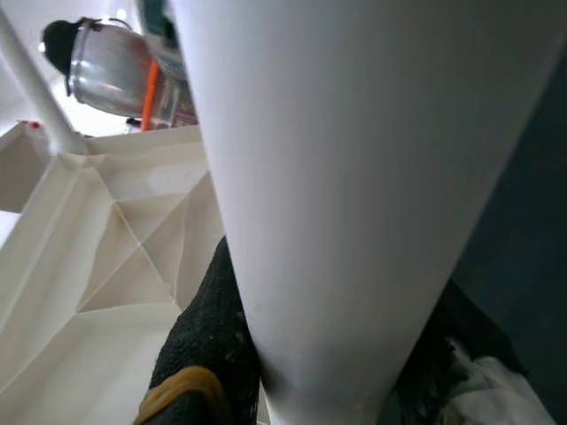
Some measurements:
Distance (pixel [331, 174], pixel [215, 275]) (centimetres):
3.1
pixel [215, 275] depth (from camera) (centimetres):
6.9
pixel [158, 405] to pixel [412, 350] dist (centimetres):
4.3
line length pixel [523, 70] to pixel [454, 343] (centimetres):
4.4
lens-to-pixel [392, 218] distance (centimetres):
6.2
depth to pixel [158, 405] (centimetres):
5.6
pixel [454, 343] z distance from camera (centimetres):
6.2
